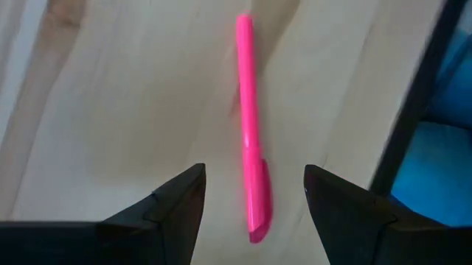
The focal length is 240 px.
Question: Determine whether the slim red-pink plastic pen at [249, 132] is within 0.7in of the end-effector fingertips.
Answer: No

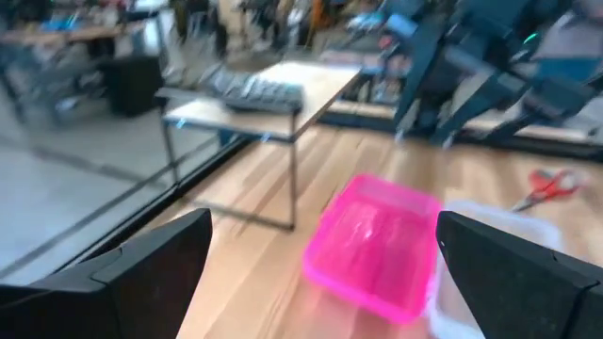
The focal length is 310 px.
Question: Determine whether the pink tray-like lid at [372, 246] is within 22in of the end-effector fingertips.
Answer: Yes

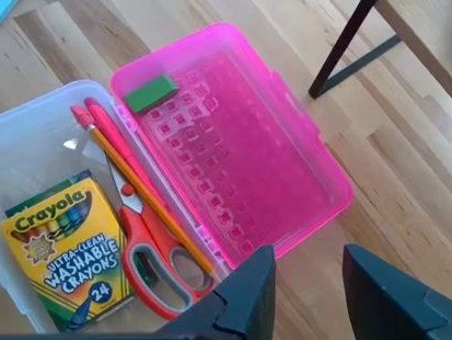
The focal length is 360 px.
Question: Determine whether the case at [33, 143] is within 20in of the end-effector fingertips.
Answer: Yes

